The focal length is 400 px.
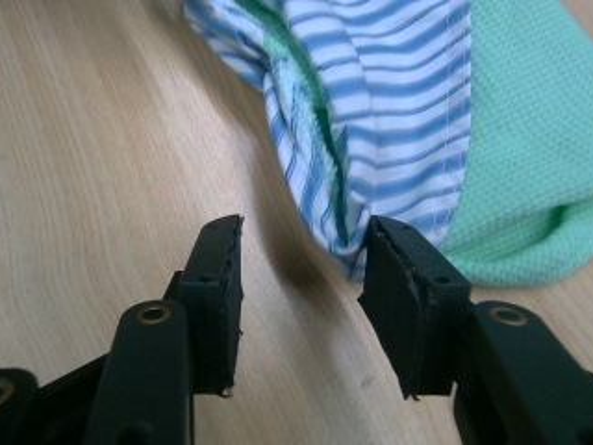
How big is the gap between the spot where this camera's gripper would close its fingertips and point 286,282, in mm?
20

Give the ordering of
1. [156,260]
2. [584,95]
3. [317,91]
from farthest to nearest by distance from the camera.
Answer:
[584,95] > [156,260] > [317,91]

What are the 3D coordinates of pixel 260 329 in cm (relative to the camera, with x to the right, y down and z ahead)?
(-1.1, 3.2, 12.2)

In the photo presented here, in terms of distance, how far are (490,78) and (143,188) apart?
5.17 inches

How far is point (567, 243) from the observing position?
0.471 feet

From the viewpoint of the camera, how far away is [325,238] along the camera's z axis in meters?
0.093

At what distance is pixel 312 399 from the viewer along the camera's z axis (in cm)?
11.9

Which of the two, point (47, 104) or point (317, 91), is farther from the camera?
point (47, 104)

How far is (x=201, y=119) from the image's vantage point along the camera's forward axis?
140 mm

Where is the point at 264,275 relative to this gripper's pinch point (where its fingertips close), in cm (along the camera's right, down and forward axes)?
(-1.2, 1.0, 1.4)

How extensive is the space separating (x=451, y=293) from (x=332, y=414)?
67 millimetres

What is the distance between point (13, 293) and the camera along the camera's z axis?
0.365 feet

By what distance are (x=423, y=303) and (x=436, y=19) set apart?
0.101 metres

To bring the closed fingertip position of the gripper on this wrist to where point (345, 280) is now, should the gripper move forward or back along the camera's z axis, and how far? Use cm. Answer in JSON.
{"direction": "forward", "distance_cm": 1.9}

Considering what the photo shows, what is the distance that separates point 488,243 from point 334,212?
0.069 meters

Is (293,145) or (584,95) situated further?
(584,95)

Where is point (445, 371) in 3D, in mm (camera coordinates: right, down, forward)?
(27, 27, 74)

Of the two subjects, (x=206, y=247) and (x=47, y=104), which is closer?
(x=206, y=247)

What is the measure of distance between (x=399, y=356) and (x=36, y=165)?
12.1 cm

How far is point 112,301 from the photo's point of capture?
0.380 feet

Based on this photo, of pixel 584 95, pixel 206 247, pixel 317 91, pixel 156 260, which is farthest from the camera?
pixel 584 95

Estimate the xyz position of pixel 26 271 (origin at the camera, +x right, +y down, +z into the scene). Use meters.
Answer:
(-0.080, 0.015, 0.114)

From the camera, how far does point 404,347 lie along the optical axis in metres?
0.077

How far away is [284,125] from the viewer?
98mm

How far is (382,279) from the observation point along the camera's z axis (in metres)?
0.087

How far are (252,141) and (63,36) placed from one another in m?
0.079

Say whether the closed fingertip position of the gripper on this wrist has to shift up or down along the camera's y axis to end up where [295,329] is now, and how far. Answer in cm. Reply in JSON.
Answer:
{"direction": "down", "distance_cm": 2.6}
